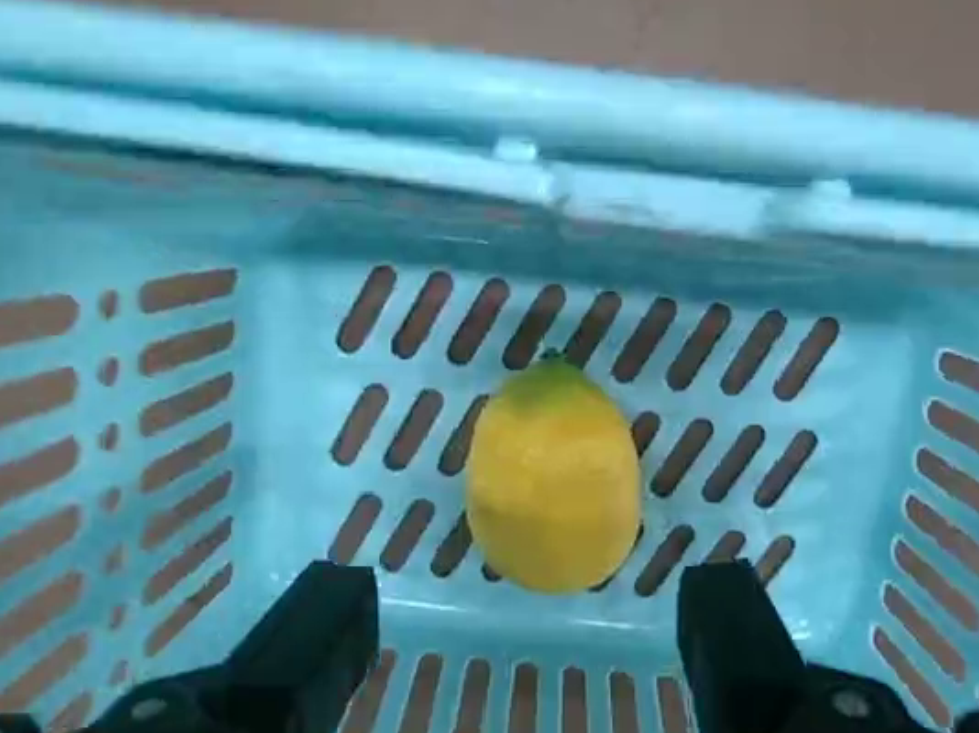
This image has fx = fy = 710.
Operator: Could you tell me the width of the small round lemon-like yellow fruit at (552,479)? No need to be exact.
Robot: ~6 cm
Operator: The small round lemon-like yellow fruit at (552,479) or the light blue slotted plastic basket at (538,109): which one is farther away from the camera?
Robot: the small round lemon-like yellow fruit
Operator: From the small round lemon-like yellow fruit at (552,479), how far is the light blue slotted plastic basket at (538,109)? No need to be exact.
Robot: ~16 cm
